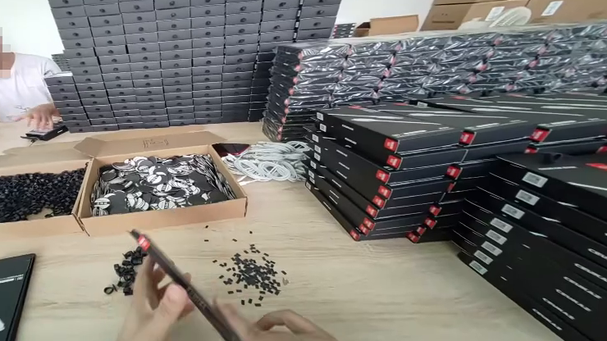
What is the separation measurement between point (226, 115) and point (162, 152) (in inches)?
15.48

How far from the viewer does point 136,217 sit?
0.428 metres

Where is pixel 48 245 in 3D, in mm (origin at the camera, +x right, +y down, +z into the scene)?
(-423, 190, 340)

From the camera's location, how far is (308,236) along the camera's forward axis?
0.524m

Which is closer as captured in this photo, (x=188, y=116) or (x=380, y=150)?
(x=380, y=150)

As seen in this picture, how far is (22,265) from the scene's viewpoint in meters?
0.287

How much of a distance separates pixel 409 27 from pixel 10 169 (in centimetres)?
294.4

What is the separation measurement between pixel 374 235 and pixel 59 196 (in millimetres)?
611

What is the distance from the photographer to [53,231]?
13.92 inches

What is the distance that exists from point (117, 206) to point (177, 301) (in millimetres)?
328

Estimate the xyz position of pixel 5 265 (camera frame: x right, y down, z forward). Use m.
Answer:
(-0.455, 0.221, 0.278)

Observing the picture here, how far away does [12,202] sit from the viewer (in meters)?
0.372

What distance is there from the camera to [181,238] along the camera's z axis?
441 mm

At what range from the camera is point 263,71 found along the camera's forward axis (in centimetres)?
86.3

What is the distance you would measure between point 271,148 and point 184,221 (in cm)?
37.1

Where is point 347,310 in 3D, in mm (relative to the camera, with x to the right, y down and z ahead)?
(48, 239, 419)

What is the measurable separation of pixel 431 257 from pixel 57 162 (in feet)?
2.689

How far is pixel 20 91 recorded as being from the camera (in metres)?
0.744

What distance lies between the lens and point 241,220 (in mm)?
518
